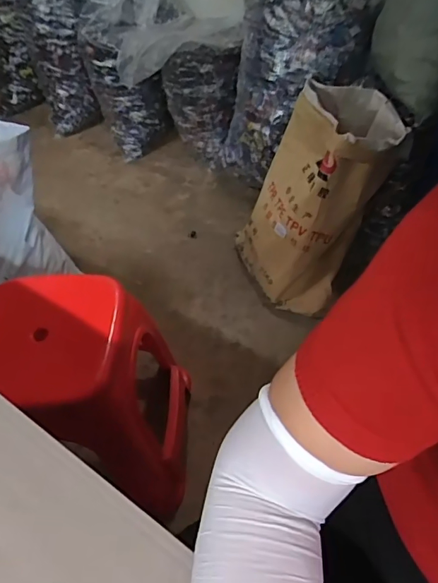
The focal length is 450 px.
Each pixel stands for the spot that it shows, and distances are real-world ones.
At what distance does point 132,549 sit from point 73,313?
1.833ft

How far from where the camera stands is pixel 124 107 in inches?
71.05

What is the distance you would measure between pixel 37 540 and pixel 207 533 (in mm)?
147

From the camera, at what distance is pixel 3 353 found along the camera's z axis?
31.50 inches

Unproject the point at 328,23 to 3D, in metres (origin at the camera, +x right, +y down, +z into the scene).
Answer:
(0.302, -0.738, 1.249)

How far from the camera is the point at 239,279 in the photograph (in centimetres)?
152.9

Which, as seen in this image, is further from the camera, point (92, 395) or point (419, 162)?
point (419, 162)

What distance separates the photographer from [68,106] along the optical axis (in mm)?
2005

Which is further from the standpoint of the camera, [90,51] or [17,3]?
[17,3]

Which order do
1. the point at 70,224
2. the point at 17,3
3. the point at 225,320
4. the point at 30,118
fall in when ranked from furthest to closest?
the point at 30,118, the point at 17,3, the point at 70,224, the point at 225,320

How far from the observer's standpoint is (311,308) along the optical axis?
4.320 feet

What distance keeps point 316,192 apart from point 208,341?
1.668 feet

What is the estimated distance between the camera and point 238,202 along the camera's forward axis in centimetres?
167.1

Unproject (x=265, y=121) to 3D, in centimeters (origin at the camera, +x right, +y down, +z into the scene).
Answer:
(14.5, -53.1, 141.9)

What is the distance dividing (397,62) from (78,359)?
1090mm

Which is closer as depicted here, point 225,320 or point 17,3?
point 225,320

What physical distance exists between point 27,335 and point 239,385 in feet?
1.988

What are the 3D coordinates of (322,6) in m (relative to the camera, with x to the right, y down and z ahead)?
(0.281, -0.774, 1.232)

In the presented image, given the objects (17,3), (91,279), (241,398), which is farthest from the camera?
(17,3)

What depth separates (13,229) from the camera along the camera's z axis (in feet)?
3.391

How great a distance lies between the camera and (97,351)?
31.45 inches

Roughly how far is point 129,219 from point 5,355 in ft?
3.291

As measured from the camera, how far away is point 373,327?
0.241 m
